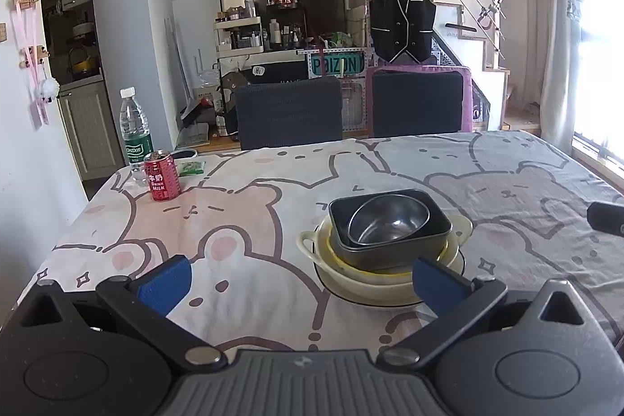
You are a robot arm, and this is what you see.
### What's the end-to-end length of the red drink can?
10.5 centimetres

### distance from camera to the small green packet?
79.5 centimetres

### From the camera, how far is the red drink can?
64.2 centimetres

